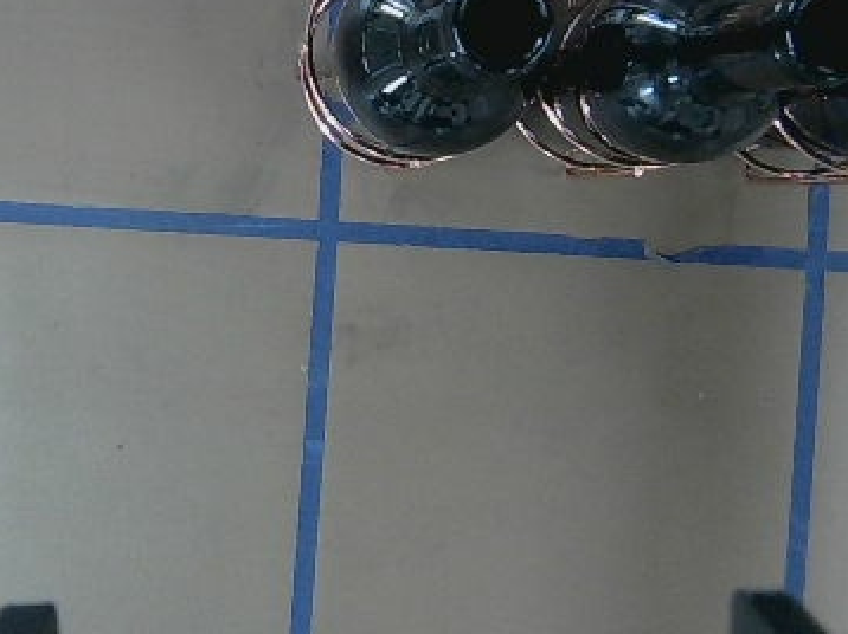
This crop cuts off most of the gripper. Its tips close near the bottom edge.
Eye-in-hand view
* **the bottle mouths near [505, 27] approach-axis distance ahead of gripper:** 0.120 m
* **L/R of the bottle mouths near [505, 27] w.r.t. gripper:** right
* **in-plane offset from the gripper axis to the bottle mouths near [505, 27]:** right: 0.037 m; up: 0.095 m
